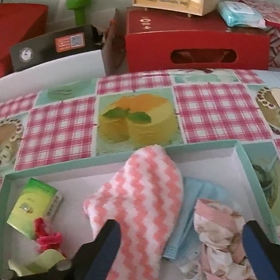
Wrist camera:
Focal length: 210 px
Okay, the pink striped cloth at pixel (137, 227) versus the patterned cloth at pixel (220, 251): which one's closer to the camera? the patterned cloth
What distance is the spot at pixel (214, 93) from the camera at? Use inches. 12.5 in
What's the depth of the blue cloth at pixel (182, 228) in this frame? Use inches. 6.8 in
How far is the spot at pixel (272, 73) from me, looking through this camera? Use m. 0.355 m
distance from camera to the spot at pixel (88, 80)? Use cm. 37.1 cm
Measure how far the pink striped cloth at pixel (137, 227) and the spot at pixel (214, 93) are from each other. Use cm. 24.2 cm
